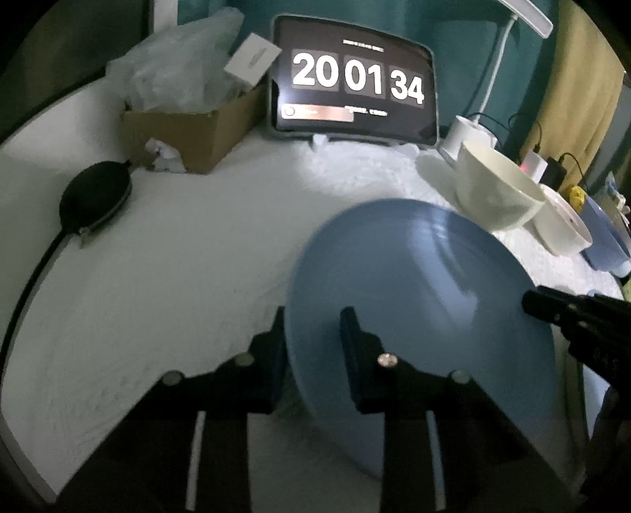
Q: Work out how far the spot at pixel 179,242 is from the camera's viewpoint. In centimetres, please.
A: Roughly 15.4 centimetres.
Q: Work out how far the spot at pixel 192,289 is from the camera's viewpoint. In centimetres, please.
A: Roughly 13.3 centimetres.
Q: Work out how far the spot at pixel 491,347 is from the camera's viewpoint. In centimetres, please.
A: Roughly 12.4 centimetres.
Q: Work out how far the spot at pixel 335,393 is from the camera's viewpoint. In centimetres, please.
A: Roughly 9.6 centimetres.
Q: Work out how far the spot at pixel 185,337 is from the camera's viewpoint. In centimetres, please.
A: Roughly 11.3 centimetres.
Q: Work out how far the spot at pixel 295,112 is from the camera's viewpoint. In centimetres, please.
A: Roughly 24.5 centimetres.
